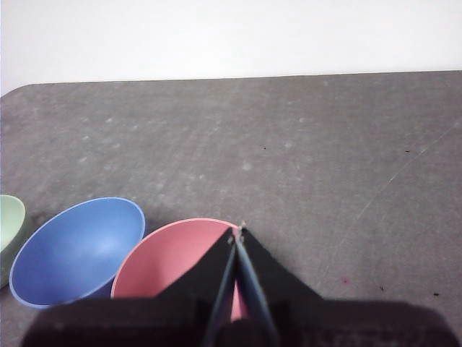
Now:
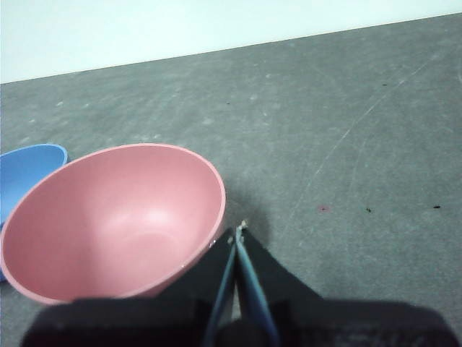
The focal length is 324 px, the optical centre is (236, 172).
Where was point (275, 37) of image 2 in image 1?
[309, 71]
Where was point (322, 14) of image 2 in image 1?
[357, 56]
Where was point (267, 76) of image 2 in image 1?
[301, 120]
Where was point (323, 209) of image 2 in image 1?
[345, 281]
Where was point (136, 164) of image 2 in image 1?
[199, 231]
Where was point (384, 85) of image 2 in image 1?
[407, 152]
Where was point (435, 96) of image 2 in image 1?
[451, 174]
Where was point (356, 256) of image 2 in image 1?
hidden
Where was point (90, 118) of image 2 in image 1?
[140, 145]
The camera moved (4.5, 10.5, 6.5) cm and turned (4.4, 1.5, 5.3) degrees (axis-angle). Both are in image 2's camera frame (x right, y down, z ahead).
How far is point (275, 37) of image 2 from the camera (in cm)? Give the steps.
Match in image 1: (309, 71)
Lens distortion: small
With the camera's turn undone = (309, 71) rotated by (-4.4, -1.5, -5.3) degrees = (290, 92)
Parallax in y = 92 - 37 = 55 px
Pixels from centre = 92 - 172 = -80 px
Depth = (focal length × move down - pixels from centre × move ahead) / parallax = (324 × 10.5 - (-80) × 6.5) / 55 = (3402 - (-520)) / 55 = 3922 / 55 = 71.3 cm
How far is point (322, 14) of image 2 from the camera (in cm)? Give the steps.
Match in image 1: (357, 56)
Lens distortion: small
With the camera's turn undone = (357, 56) rotated by (-4.4, -1.5, -5.3) degrees = (335, 74)
Parallax in y = 74 - 14 = 60 px
Pixels from centre = 74 - 172 = -98 px
Depth = (focal length × move down - pixels from centre × move ahead) / parallax = (324 × 10.5 - (-98) × 6.5) / 60 = (3402 - (-637)) / 60 = 4039 / 60 = 67.3 cm
